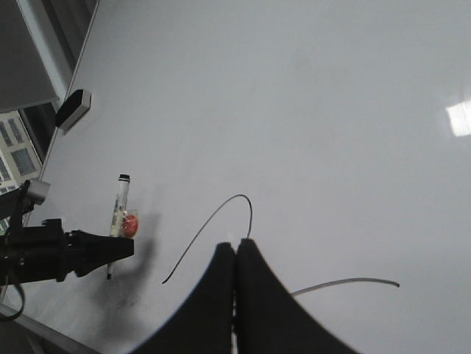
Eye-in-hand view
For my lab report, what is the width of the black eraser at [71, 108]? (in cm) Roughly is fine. Around 5 cm
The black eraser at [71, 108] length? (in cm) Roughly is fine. Around 10 cm
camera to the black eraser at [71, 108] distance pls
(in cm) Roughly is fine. Around 74 cm
